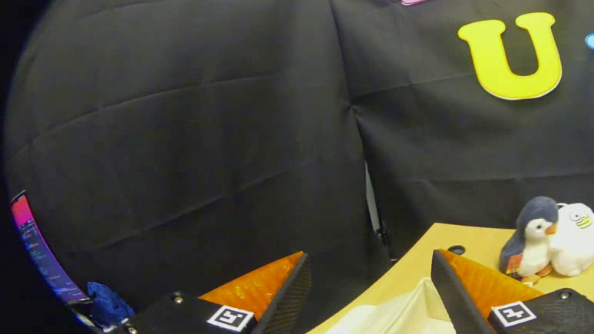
From where the picture was taken, the surface at x=202, y=96 is about 0.66 meters away.
From where the picture was taken, the surface at x=417, y=257 is about 0.64 meters away.
From where the picture was taken, the surface at x=457, y=134 is about 0.69 meters away.
From where the picture was taken, the surface at x=480, y=182 is about 0.66 meters away.
